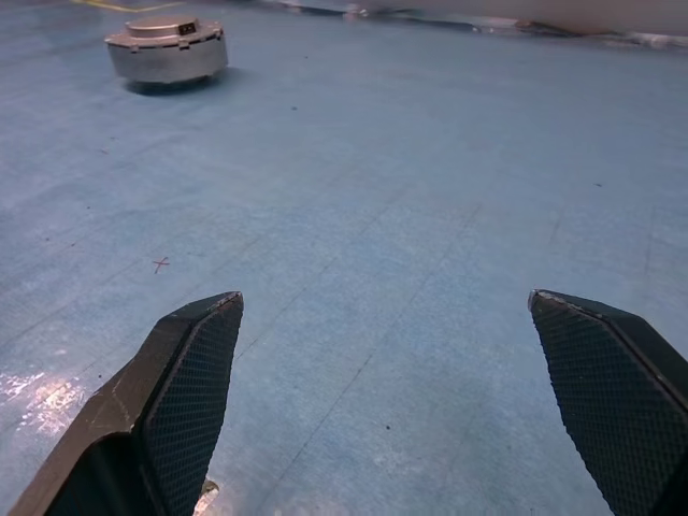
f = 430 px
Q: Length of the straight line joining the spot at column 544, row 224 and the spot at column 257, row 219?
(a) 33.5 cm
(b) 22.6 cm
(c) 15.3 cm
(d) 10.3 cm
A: c
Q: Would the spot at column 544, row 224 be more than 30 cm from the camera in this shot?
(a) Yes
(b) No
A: b
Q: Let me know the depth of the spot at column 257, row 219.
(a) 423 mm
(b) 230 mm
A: b
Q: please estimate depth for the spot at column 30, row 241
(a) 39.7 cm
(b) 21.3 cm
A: b
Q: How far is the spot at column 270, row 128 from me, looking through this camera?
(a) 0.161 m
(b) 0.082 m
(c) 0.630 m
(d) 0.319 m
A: d
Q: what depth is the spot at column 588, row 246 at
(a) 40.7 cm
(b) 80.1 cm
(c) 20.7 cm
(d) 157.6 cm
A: c
